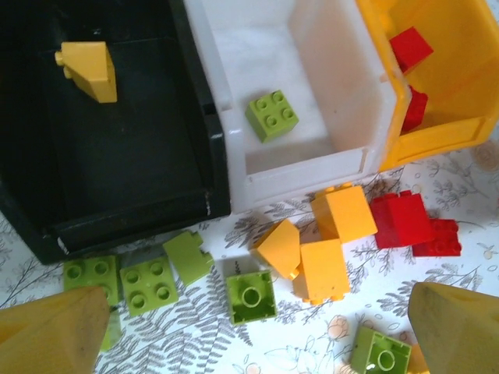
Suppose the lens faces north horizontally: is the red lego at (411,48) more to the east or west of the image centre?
east
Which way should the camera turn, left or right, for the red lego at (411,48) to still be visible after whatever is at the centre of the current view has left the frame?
right
